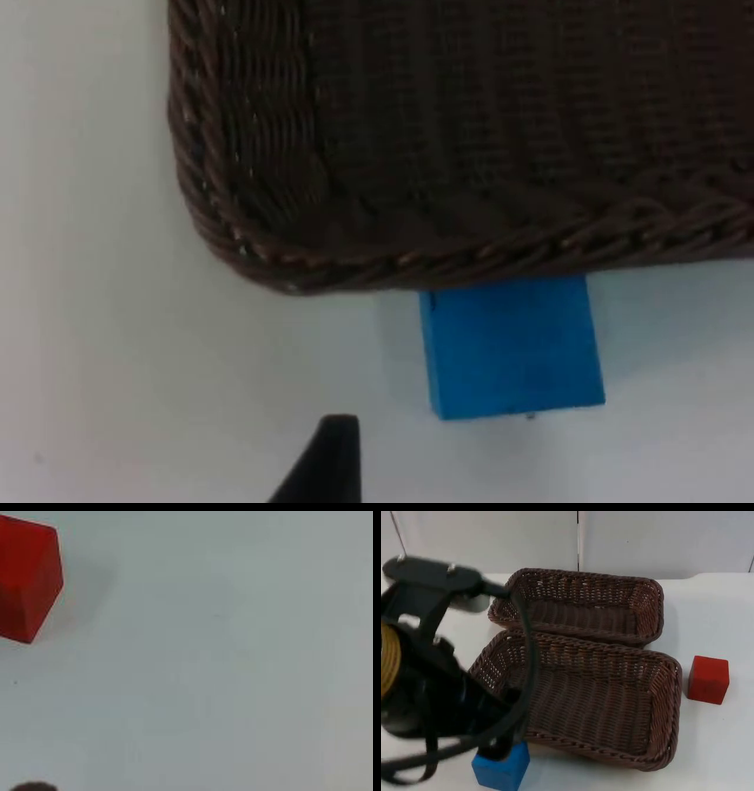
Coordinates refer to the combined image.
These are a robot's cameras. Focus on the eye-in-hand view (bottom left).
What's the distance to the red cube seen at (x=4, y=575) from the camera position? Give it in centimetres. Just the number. 44.8
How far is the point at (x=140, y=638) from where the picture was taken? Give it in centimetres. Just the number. 48.6
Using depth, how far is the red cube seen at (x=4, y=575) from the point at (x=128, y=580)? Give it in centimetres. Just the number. 8.9
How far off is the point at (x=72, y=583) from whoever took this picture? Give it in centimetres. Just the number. 51.0
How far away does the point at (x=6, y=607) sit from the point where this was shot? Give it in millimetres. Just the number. 460
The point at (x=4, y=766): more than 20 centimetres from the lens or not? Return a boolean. True
